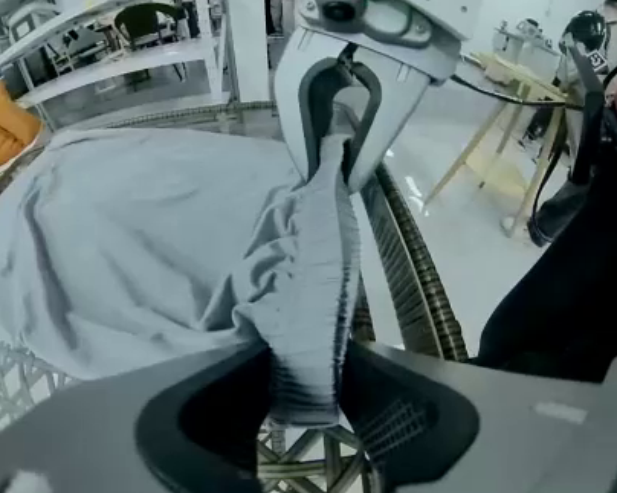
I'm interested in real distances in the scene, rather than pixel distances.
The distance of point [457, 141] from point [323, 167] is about 82 in.
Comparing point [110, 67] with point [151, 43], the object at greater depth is point [151, 43].
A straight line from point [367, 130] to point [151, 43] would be 92 in long.
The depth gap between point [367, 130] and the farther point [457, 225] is 40 in.
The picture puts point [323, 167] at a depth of 6 in.
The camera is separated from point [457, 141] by 64 in.
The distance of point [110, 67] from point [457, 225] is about 88 in.
